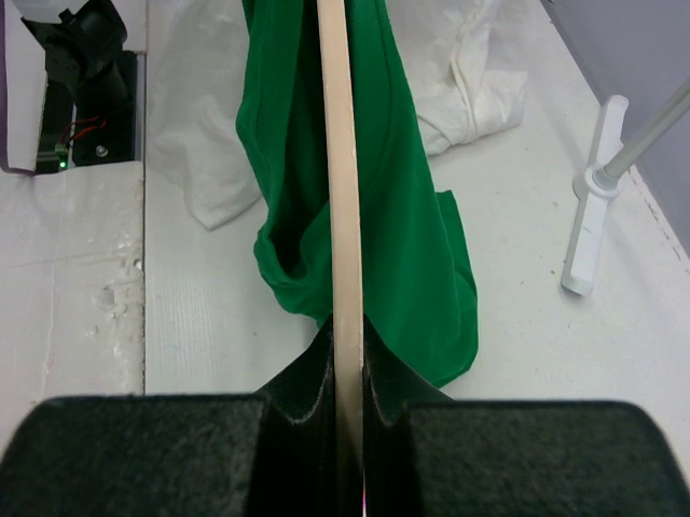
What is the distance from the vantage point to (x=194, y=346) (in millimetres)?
449

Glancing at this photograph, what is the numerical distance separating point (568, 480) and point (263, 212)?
0.521 meters

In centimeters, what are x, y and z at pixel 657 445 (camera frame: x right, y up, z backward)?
(2.4, -1.4, -3.3)

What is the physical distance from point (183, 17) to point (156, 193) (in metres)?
0.205

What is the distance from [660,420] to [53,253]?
2.319 ft

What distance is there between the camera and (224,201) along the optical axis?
50.7cm

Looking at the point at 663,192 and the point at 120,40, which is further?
the point at 663,192

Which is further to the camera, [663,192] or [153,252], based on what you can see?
[663,192]

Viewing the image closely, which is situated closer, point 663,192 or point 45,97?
point 45,97

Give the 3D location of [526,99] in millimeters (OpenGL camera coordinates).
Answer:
(276, 265, -672)

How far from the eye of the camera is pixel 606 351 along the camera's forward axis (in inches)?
19.72

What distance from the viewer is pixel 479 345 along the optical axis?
0.487 metres

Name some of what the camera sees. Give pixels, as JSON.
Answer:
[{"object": "hanger", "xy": [336, 162]}]

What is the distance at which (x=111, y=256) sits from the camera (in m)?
0.475

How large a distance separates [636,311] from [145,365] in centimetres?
58.2

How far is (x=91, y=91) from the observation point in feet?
1.664

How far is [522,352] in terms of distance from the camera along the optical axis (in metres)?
0.489

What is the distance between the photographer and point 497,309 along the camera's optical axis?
50.9 cm
